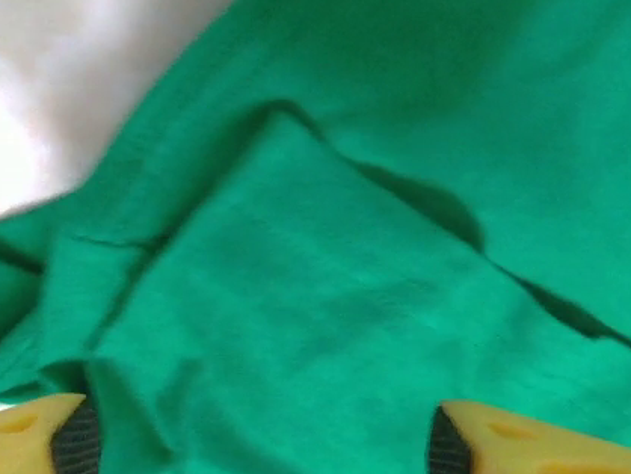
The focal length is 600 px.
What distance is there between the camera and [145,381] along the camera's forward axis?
0.497 feet

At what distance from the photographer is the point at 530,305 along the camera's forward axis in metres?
0.171

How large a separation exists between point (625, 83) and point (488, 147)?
3.8 centimetres

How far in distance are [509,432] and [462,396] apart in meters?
0.096

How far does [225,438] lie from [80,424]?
0.260 feet

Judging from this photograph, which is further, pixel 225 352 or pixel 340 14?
pixel 225 352

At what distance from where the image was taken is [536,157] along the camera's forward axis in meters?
0.157

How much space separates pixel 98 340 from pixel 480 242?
101 millimetres

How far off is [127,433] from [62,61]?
0.095m

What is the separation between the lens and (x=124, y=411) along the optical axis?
15.2 centimetres

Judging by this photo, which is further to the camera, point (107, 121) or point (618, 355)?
point (618, 355)

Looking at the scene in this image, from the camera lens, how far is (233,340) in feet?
0.497

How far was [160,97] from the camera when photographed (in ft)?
0.420

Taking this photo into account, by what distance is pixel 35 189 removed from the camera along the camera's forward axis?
13.4 centimetres

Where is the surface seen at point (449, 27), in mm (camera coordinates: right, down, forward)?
(31, -49, 139)

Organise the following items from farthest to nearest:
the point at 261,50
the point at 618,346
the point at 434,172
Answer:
the point at 618,346
the point at 434,172
the point at 261,50

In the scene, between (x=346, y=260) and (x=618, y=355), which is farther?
(x=618, y=355)

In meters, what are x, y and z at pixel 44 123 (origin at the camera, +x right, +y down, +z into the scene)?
(-0.061, -0.026, 0.128)

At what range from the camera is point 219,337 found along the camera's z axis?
151mm

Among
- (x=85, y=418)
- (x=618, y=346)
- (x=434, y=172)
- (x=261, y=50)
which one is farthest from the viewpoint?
(x=618, y=346)

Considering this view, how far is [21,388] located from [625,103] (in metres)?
0.168

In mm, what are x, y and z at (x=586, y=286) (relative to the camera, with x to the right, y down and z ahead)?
(75, 13, 174)

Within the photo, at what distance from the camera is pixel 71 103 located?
12.8 cm
